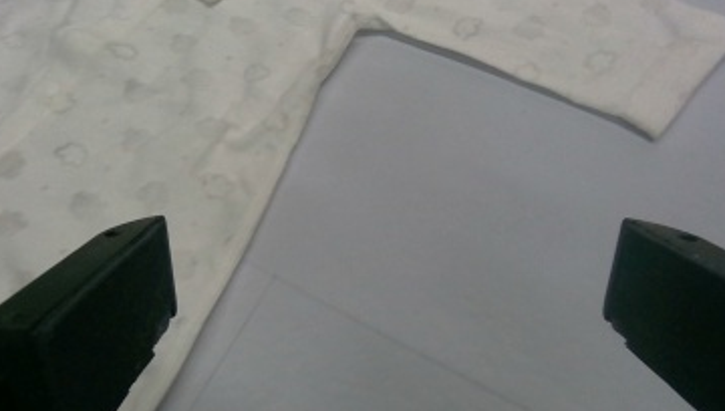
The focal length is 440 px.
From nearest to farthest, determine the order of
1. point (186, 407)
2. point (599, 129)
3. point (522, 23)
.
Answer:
1. point (186, 407)
2. point (599, 129)
3. point (522, 23)

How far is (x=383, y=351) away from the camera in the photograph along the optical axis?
172 millimetres

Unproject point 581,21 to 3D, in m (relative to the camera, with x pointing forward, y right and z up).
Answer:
(0.240, 0.118, 0.100)

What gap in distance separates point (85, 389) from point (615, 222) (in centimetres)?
19.8

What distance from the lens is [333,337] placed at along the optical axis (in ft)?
0.577

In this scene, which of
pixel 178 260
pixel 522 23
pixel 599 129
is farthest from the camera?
pixel 522 23

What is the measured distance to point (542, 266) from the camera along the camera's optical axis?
0.184m

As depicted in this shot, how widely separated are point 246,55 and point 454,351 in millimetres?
185

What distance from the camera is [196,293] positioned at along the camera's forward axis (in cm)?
18.1

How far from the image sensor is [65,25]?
0.256 metres

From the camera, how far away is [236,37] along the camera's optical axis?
24.8 centimetres

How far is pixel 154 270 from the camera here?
0.268 feet

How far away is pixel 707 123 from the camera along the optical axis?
0.685ft

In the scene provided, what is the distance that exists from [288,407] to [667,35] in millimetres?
258

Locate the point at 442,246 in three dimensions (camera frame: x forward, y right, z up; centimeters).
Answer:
(19.0, 3.4, -1.8)

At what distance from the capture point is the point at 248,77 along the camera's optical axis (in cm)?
23.3

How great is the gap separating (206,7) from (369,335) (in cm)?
21.4

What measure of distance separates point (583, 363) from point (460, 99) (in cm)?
13.1

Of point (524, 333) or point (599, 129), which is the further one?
point (599, 129)

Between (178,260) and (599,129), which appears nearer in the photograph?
(178,260)

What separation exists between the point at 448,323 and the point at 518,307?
29 millimetres

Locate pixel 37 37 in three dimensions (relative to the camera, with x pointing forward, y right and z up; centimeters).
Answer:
(25.9, -19.8, 10.3)

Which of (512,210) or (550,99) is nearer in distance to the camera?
(512,210)
